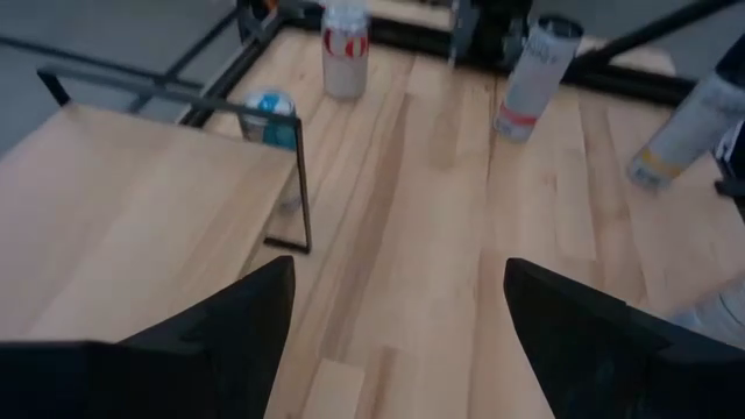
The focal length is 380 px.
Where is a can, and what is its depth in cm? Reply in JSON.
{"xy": [552, 44], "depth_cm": 42.8}
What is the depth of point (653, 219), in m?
0.477
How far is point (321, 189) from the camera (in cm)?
46.0
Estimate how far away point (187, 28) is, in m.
2.289
